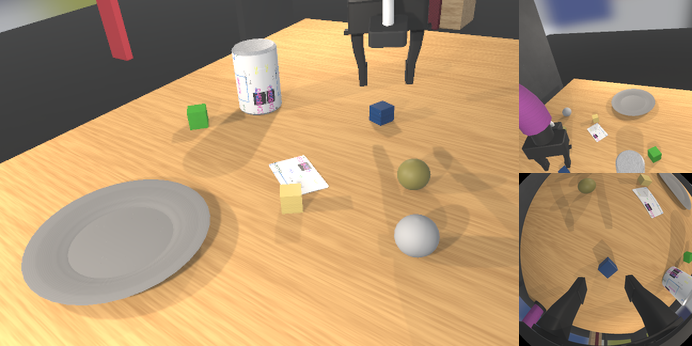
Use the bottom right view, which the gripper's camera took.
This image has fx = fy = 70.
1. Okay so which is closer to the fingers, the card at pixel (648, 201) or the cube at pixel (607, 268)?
The cube.
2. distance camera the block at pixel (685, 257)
13.7 cm.
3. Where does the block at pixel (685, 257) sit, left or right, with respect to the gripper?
Right.
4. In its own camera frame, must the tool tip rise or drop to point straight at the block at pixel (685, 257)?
Up.
